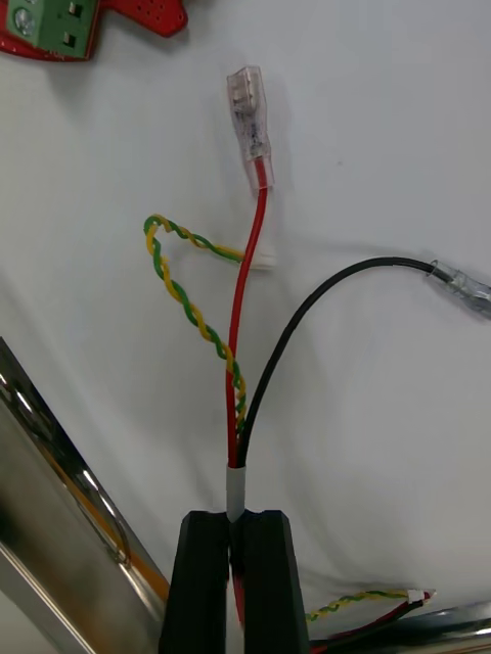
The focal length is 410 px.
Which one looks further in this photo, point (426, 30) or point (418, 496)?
point (418, 496)

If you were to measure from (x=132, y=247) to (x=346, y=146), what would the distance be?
0.180 feet

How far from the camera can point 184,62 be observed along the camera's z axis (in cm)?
8.4

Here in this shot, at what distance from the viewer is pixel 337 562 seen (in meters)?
0.14

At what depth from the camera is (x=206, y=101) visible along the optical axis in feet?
0.28

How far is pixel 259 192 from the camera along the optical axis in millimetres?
93

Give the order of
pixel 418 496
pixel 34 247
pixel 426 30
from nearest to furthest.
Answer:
pixel 426 30, pixel 34 247, pixel 418 496

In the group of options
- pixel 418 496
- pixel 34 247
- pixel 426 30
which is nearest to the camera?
pixel 426 30

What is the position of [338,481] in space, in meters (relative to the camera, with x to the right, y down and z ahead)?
(0.031, 0.048, 0.125)

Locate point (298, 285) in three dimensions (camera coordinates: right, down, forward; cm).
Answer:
(1.5, -1.0, 10.1)

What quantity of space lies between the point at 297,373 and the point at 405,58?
7.6 centimetres

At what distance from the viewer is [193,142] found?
0.09 meters

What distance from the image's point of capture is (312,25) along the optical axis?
80mm

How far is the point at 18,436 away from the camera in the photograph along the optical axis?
111mm

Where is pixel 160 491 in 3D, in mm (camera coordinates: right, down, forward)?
(-25, 53, 129)

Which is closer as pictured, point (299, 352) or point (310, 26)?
point (310, 26)

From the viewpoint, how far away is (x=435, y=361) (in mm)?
108

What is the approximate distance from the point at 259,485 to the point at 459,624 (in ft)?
0.31

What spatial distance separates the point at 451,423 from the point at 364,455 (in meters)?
0.03

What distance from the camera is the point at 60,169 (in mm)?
93

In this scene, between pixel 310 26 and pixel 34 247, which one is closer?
pixel 310 26

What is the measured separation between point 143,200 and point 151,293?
0.076ft

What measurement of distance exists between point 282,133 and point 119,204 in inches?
1.62
